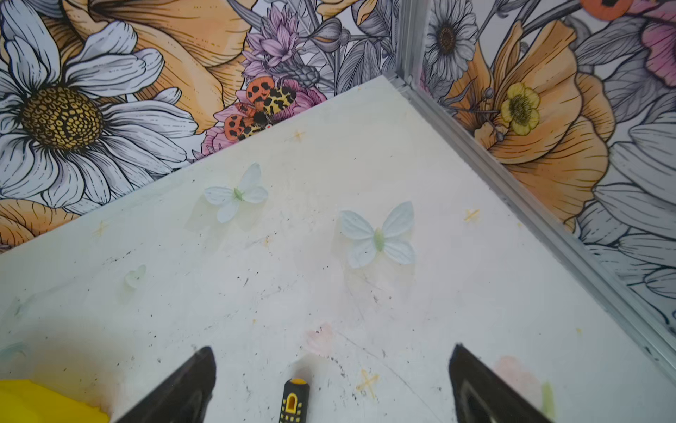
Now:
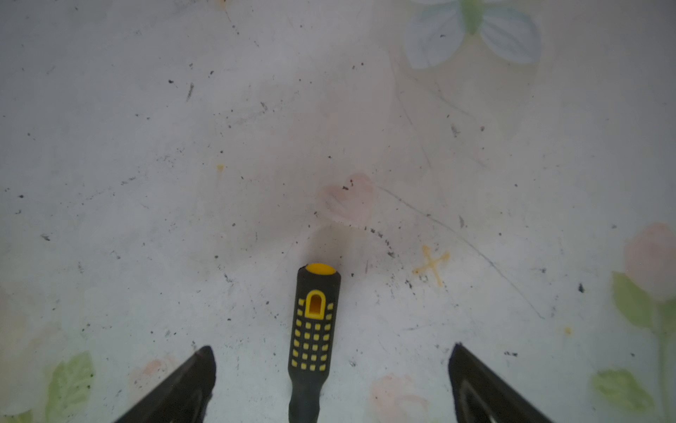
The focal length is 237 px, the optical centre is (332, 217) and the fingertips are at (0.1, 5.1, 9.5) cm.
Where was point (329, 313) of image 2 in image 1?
[299, 409]
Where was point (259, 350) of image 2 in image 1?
out of view
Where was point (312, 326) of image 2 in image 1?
[288, 418]
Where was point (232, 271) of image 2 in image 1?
[251, 385]
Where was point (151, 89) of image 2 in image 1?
[228, 280]
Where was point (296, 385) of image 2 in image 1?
out of view
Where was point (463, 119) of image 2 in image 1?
[379, 292]
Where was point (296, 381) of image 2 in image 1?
out of view
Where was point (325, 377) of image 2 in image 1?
out of view
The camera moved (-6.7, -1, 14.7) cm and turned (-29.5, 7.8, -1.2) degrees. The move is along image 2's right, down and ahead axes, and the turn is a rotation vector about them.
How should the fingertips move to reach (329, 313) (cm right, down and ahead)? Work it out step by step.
Match in image 1: (299, 409)
Lens distortion: small
With the camera's turn undone = (299, 409) rotated by (29.5, -7.8, 1.2) degrees = (273, 258)
Shift in x = 273 - 329 = -56 px
Pixels from centre = 273 - 332 = -59 px
Depth = (focal length · move right - pixels from centre · move ahead) / shift = (237 · (-6.7) - (-59) · 14.7) / (-56) = (-1587.9 - (-867.3)) / (-56) = -720.6 / (-56) = 12.9 cm
Right of the camera ≈ -0.2 cm
Down from the camera ≈ 4.9 cm
From the fingertips = (right, down, depth) - fingertips = (-0.2, 4.9, 12.9) - (0.1, 5.1, 9.5) = (-0.3, -0.2, 3.4) cm
Would closing now pinch that exact spot? no
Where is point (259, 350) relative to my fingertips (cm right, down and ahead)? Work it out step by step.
Match in image 1: out of view, so can't triangulate
Depth ≈ 15.8 cm
Right of the camera ≈ -4.9 cm
Down from the camera ≈ 8.3 cm
From the fingertips = (right, down, depth) - fingertips = (-4.9, 8.3, 15.8) - (0.1, 5.1, 9.5) = (-5.0, 3.2, 6.3) cm
Would closing now pinch that exact spot? no
